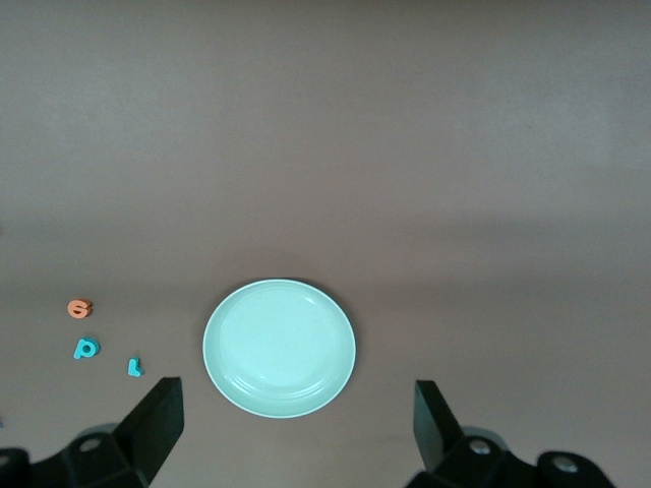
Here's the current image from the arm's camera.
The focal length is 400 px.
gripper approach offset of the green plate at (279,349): 356 mm
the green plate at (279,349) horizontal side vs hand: left
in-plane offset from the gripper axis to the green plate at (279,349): 52 mm to the left, 122 mm down
